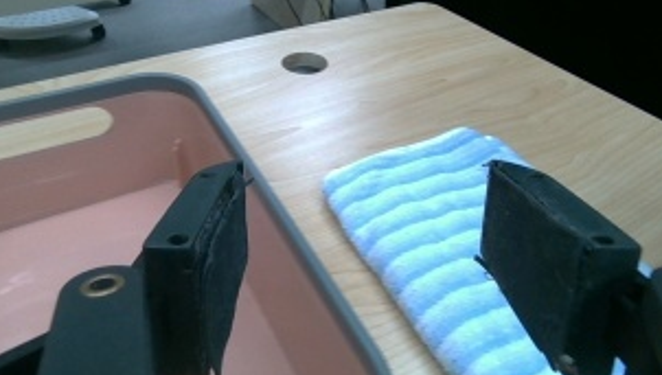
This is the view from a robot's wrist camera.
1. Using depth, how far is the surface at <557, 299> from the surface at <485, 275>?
22.2 centimetres.
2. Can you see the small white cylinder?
No.
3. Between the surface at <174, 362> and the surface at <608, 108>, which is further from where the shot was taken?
The surface at <608, 108>.
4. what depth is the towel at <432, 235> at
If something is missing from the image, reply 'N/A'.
30.8 centimetres.
